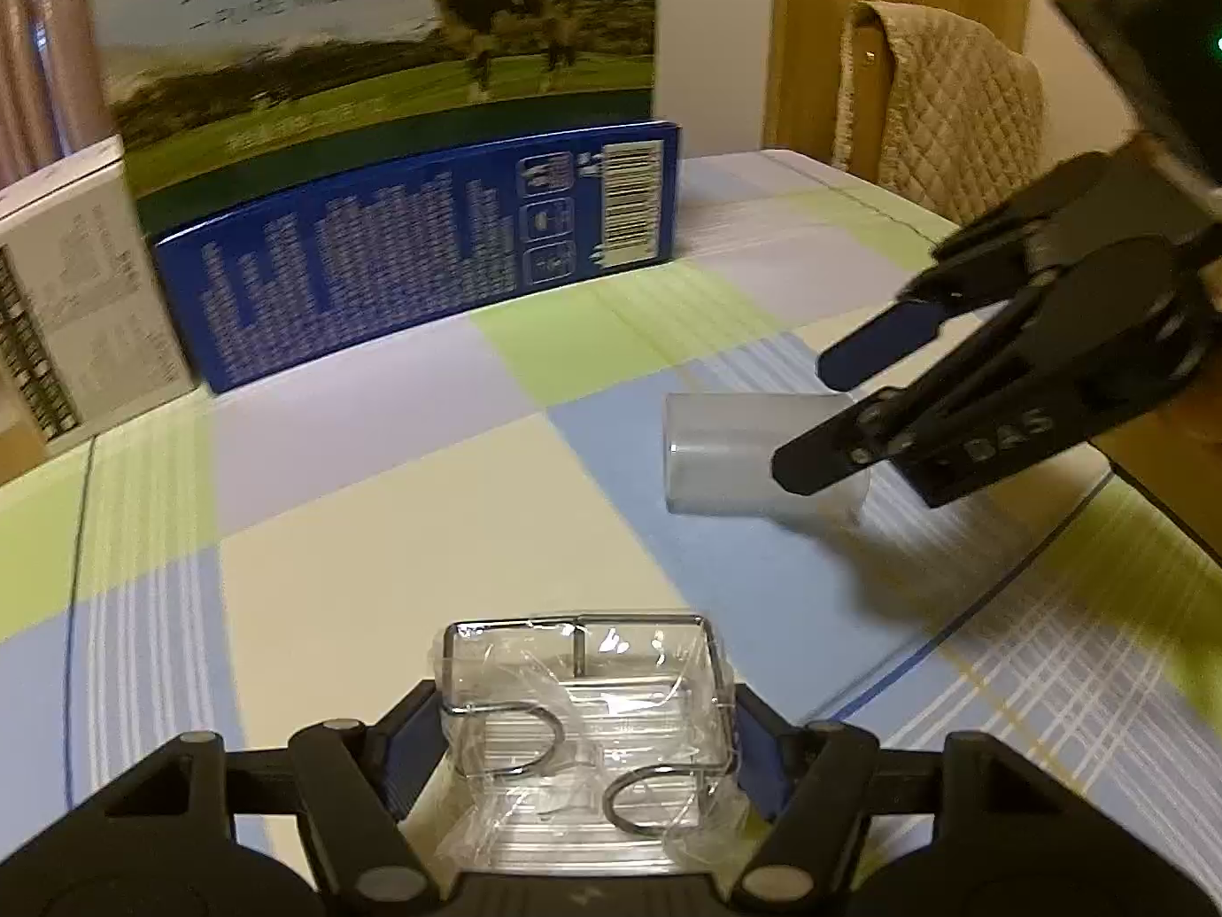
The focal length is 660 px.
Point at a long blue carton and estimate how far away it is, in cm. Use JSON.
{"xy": [428, 249], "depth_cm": 30.0}
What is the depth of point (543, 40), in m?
0.25
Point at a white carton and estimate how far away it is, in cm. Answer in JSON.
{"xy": [47, 329], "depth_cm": 22.2}
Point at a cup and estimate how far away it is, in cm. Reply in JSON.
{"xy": [720, 453], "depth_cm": 21.7}
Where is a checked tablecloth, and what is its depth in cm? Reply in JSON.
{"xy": [339, 506], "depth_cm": 23.9}
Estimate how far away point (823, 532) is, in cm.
23.0
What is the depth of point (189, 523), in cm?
23.3
